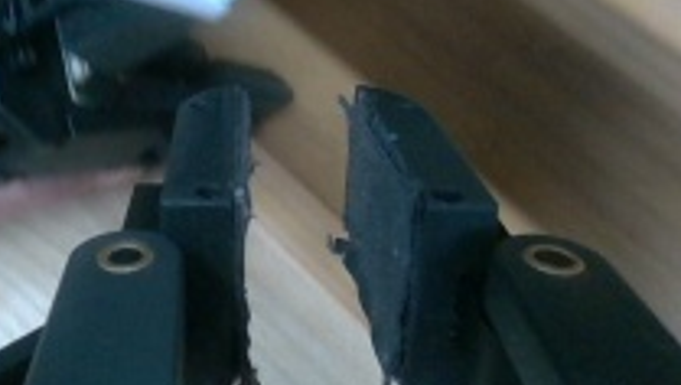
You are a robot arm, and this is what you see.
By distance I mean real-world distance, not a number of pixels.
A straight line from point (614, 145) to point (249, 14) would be 16.8 cm long.
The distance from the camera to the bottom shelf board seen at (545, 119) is 32.2 cm.
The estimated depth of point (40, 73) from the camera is 17.4 cm.
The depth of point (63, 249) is 25.7 cm.
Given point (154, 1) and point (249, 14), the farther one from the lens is point (249, 14).
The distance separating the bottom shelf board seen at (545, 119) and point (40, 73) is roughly 22.2 cm.
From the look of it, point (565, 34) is 34.4 cm from the camera.
